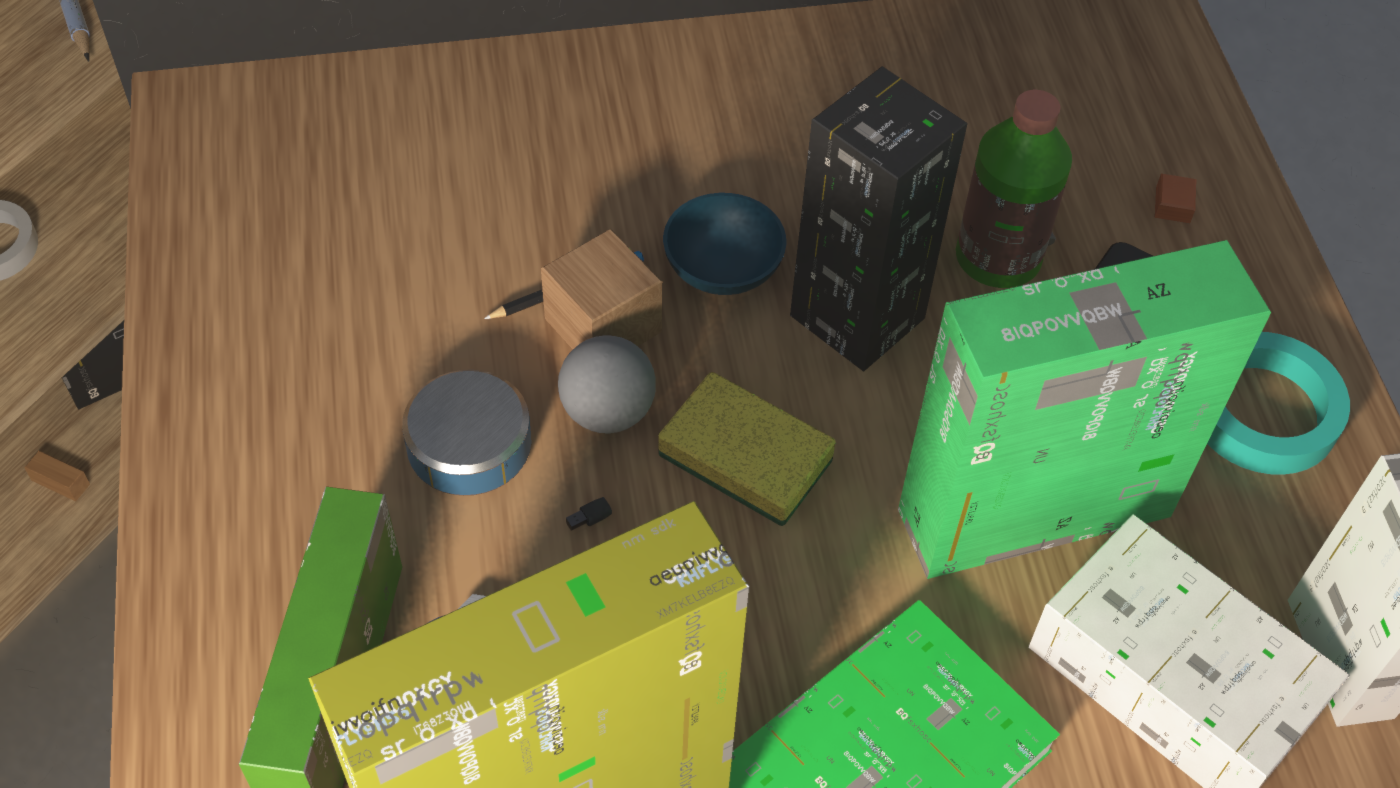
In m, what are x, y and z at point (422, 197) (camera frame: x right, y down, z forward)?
(-0.212, -0.150, 1.298)

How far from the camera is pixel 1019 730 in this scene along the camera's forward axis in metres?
1.03

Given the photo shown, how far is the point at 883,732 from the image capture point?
102.8 centimetres

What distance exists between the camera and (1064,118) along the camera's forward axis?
136.3 centimetres

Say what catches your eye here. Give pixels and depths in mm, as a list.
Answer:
- sponge (746, 448): 1143 mm

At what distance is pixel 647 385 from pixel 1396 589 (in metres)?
0.48

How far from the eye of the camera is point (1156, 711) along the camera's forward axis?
1.03 m

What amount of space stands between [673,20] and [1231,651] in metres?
0.70

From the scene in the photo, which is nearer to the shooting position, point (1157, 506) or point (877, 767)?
point (877, 767)

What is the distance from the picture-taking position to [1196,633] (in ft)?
3.39

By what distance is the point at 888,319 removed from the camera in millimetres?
1186

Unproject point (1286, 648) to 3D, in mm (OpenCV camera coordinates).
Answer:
(355, 154, 1030)

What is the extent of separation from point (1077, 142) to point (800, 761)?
0.59m

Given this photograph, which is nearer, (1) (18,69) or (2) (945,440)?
(2) (945,440)

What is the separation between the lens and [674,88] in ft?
4.50

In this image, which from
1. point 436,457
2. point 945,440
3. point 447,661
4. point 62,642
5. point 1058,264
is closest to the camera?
point 447,661

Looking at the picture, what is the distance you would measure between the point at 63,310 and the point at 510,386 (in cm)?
93.9

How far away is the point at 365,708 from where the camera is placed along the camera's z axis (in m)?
0.72
